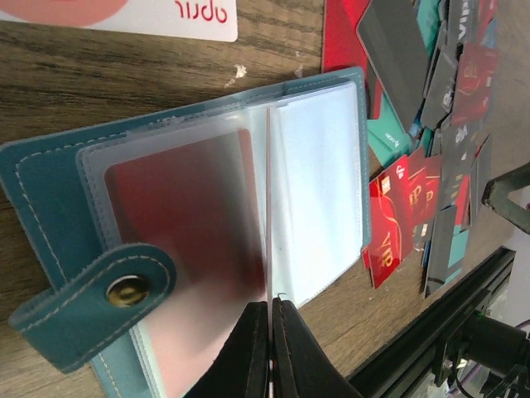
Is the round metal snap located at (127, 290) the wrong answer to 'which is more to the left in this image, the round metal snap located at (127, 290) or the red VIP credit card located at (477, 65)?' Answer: no
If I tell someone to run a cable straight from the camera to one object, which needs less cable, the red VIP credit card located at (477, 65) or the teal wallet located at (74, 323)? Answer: the teal wallet
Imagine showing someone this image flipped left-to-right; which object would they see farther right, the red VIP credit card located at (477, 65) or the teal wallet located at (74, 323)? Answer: the teal wallet
